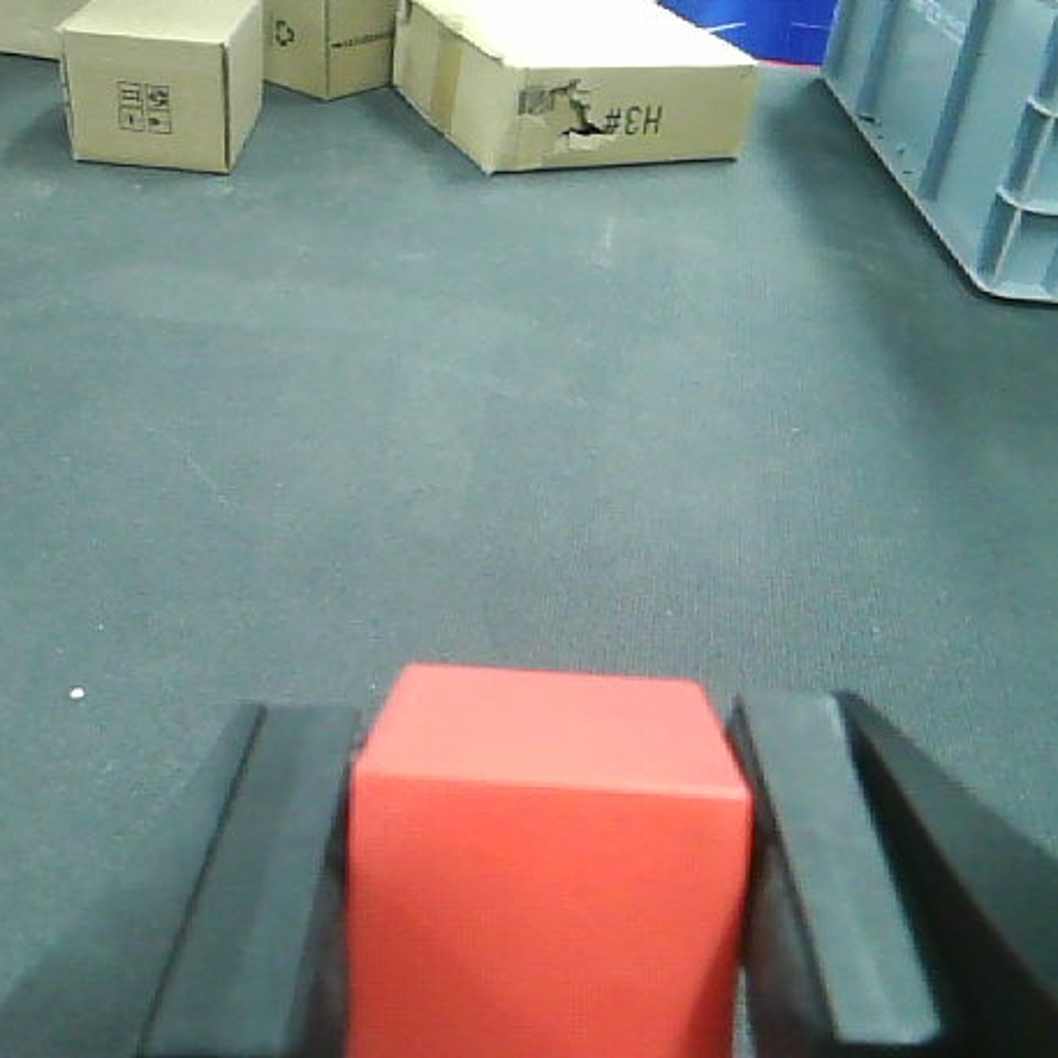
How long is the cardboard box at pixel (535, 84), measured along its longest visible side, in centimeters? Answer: roughly 31.9 cm
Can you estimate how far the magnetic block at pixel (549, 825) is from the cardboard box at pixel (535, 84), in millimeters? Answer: roughly 848 mm
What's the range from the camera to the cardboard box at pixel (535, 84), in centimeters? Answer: roughly 87.7 cm
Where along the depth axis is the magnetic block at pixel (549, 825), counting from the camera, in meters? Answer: roughly 0.091 m
